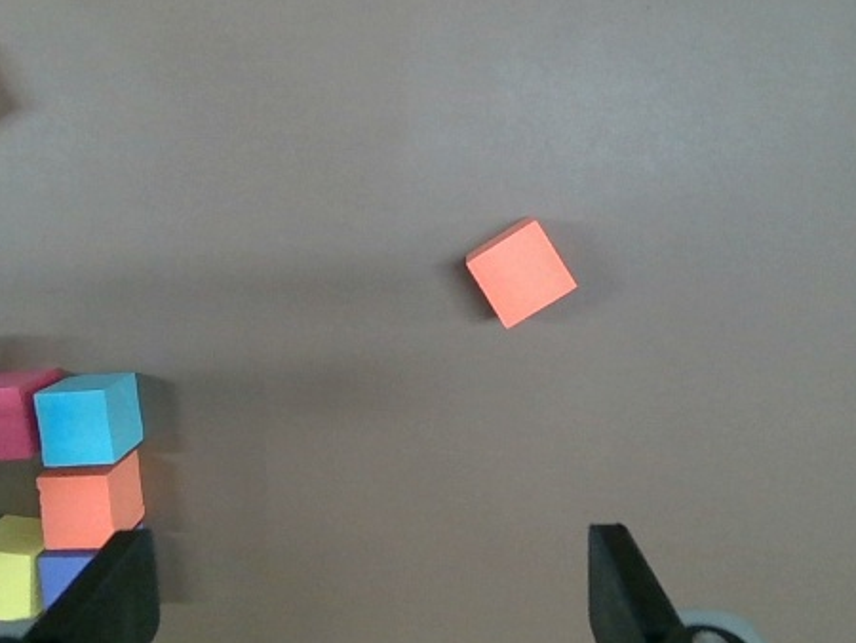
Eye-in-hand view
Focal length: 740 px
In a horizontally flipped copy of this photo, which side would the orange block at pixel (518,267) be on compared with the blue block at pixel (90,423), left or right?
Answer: Left
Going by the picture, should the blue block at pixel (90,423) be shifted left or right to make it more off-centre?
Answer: Left
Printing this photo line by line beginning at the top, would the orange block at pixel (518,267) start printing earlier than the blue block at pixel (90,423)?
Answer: Yes
